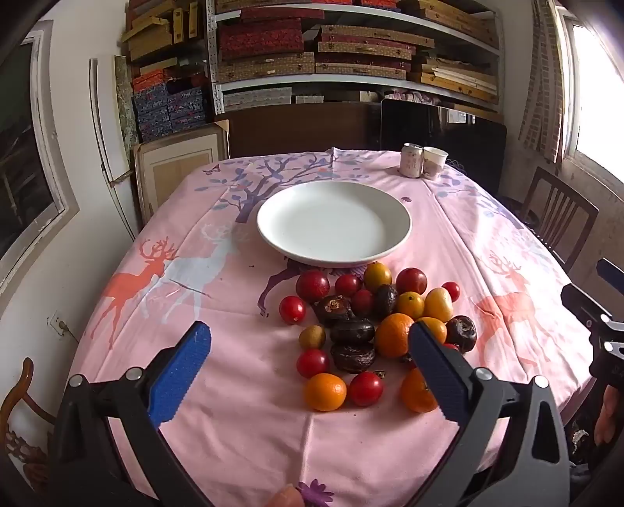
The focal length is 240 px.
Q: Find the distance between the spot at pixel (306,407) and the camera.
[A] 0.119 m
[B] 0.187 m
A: B
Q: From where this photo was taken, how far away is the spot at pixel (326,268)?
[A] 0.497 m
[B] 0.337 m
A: B
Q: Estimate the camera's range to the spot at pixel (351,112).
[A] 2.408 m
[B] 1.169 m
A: B
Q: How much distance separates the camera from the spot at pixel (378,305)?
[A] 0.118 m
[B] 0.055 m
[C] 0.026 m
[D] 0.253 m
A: D
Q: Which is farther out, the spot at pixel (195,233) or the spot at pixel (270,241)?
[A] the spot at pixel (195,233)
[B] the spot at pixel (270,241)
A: A
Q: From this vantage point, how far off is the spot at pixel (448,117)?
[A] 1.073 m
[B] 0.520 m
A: A
